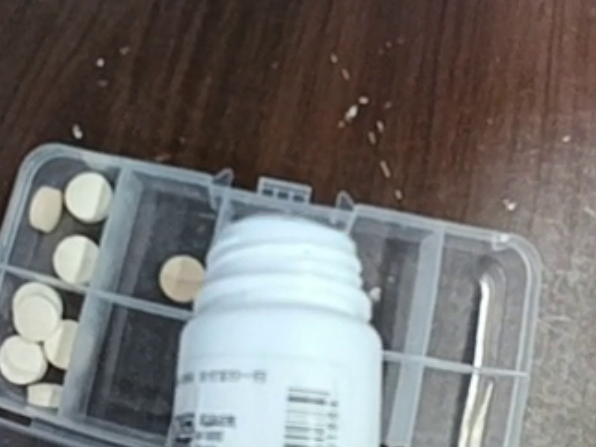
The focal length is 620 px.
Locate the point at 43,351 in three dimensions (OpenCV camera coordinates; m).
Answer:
(-0.062, 0.033, 0.143)

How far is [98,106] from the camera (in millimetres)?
164

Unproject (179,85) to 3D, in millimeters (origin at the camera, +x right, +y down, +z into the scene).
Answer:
(-33, -38, 166)

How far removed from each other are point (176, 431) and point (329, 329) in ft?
0.088

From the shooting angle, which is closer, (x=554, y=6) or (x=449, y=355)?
(x=449, y=355)

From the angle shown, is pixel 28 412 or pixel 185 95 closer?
pixel 28 412

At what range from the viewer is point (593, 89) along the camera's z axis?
0.172 metres

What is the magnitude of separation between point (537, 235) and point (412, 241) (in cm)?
3.7

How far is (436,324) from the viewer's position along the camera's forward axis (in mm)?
151

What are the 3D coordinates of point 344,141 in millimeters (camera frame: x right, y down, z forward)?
(12, -22, 164)

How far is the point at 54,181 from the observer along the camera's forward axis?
0.152 metres

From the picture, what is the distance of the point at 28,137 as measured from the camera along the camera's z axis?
16.1 cm

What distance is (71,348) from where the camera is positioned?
143 millimetres

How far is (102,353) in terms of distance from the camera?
0.146 m

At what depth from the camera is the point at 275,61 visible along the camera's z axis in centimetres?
16.9

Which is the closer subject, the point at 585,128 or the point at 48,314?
the point at 48,314

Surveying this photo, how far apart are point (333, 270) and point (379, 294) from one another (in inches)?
2.36

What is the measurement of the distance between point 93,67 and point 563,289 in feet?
0.473

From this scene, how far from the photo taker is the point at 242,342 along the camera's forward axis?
3.35 inches

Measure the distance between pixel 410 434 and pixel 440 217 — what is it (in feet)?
0.184

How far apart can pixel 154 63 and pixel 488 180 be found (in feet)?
0.322
